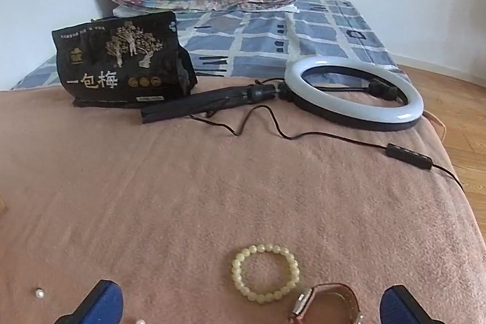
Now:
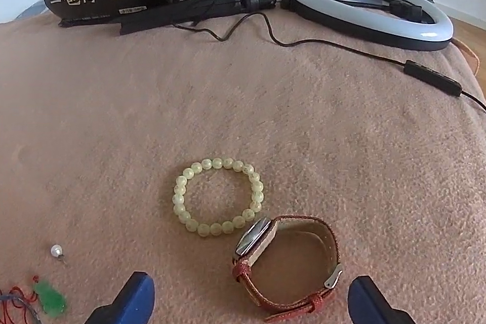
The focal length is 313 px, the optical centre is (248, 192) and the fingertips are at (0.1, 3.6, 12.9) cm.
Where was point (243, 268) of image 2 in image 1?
[299, 322]
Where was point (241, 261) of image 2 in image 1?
[297, 318]
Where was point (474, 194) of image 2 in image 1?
[445, 249]
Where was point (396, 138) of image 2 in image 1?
[385, 215]
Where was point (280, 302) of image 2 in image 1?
out of view
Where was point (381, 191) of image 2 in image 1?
[379, 258]
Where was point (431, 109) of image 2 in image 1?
[409, 186]
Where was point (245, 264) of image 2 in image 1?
[299, 319]
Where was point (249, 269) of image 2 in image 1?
[302, 322]
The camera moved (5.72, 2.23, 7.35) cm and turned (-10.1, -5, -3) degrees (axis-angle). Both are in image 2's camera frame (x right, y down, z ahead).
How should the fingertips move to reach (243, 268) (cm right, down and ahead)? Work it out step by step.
Same point in image 1: (299, 322)
Lens distortion: noticeable, but triangulation still works here
With the camera's turn undone = (299, 322) rotated by (10.1, 5, 3) degrees = (319, 266)
Parallax in x = 319 - 243 = 76 px
Pixels from centre = 319 - 248 = 71 px
Depth = (focal length · move right - pixels from centre · move ahead) / parallax = (313 · 5.72 - 71 · 7.35) / 76 = (1790.36 - 521.85) / 76 = 1268.51 / 76 = 16.7 cm
Right of the camera = (x - centre x) · depth / focal length = (243 - 248) · 16.7 / 313 = -0.3 cm
Down from the camera = (y - centre y) · depth / focal length = (268 - 192) · 16.7 / 313 = 4.1 cm
Offset = (right, down, depth) - fingertips = (-0.3, 4.1, 16.7) - (0.1, 3.6, 12.9) = (-0.4, 0.5, 3.8) cm
Between the fingers? no
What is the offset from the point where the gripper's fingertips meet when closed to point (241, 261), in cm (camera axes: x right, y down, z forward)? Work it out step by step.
Same point in image 1: (297, 318)
Lens distortion: small
With the camera's turn undone = (297, 318) rotated by (10.1, 5, 3) degrees = (317, 262)
Parallax in x = 317 - 241 = 76 px
Pixels from centre = 317 - 248 = 69 px
Depth = (focal length · move right - pixels from centre · move ahead) / parallax = (313 · 5.72 - 69 · 7.35) / 76 = (1790.36 - 507.15) / 76 = 1283.21 / 76 = 16.9 cm
Right of the camera = (x - centre x) · depth / focal length = (241 - 248) · 16.9 / 313 = -0.4 cm
Down from the camera = (y - centre y) · depth / focal length = (261 - 192) · 16.9 / 313 = 3.7 cm
Offset = (right, down, depth) - fingertips = (-0.4, 3.7, 16.9) - (0.1, 3.6, 12.9) = (-0.5, 0.1, 4.0) cm
Between the fingers? no
